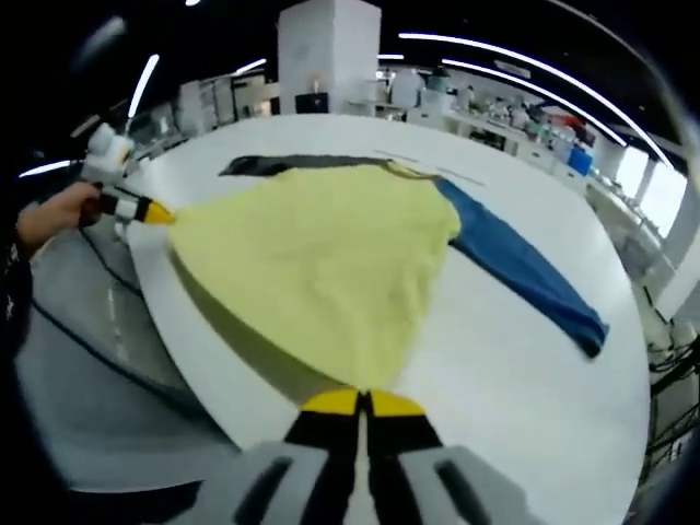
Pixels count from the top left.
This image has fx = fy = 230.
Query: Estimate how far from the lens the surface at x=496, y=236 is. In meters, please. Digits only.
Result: 0.288
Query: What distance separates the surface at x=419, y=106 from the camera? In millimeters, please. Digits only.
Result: 1829
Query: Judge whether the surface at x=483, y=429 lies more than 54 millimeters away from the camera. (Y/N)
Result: Y
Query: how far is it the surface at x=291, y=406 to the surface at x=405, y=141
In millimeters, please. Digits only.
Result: 737
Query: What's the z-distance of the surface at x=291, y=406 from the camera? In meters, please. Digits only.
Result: 0.146
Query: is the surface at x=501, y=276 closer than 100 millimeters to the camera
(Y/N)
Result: N
